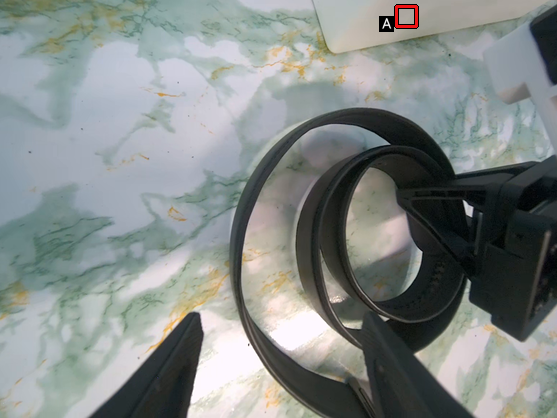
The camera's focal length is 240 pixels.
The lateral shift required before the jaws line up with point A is 9.7 cm to the right.
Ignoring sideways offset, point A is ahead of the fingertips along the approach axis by 15.5 cm.
